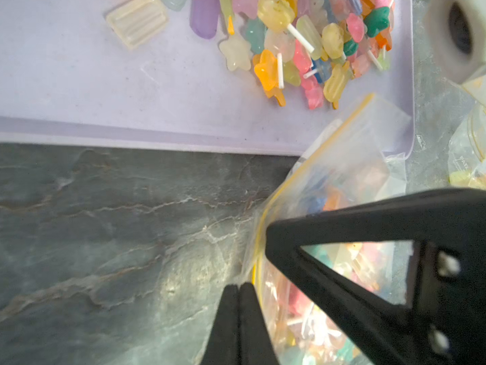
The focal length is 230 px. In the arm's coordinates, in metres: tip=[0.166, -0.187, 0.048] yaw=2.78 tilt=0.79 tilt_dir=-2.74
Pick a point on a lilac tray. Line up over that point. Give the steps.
Lilac tray: at (22, 69)
Where the gripper would land: (195, 271)
Offset right in the picture ≈ -0.071 m
Offset up in the picture ≈ 0.084 m
Picture right, in the arm's axes = (cos(yaw), sin(yaw)) = (cos(2.78), sin(2.78)) = (-0.935, 0.354)
Picture up, in the arm's axes = (-sin(yaw), cos(yaw)) = (-0.354, -0.935)
Move = offset right · picture right + offset up · picture up = -0.071 · (-0.935, 0.354) + 0.084 · (-0.354, -0.935) = (0.037, -0.104) m
Goal = tip + move = (0.166, -0.187) + (0.037, -0.104) = (0.203, -0.291) m
Length of the move = √(0.037² + (-0.104)²) = 0.110 m
Lined up to begin with (within 0.02 m)? 0.110 ≥ 0.02, so no
